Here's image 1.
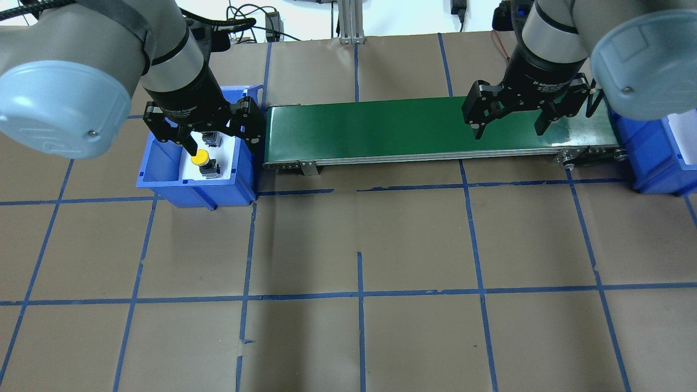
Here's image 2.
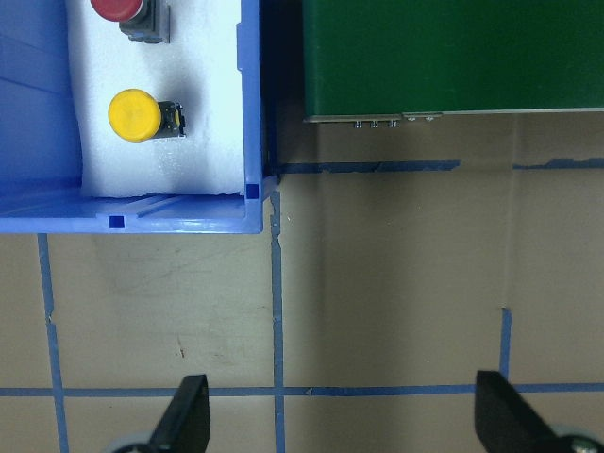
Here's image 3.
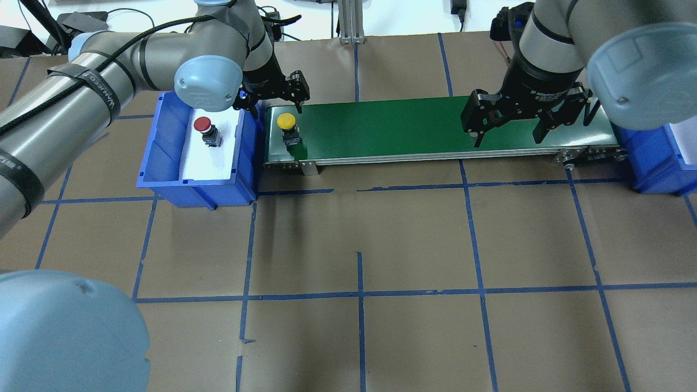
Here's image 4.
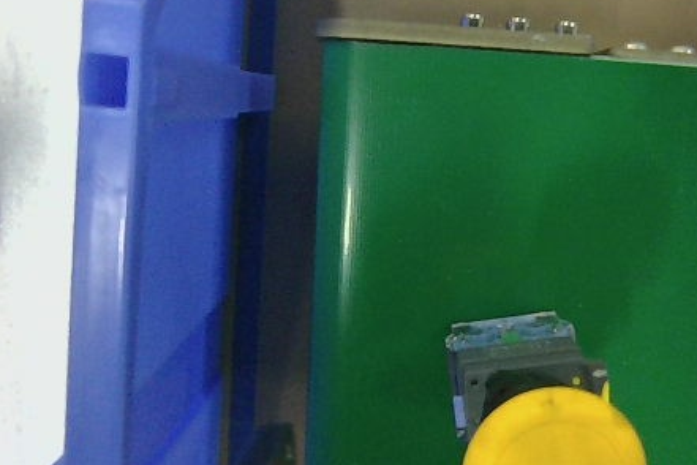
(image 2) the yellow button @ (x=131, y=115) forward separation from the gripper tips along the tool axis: 0.176 metres
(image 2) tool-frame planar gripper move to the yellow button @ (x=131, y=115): 0.140 metres left, 0.123 metres up
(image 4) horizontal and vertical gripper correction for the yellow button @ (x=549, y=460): 0.010 metres right, 0.002 metres down
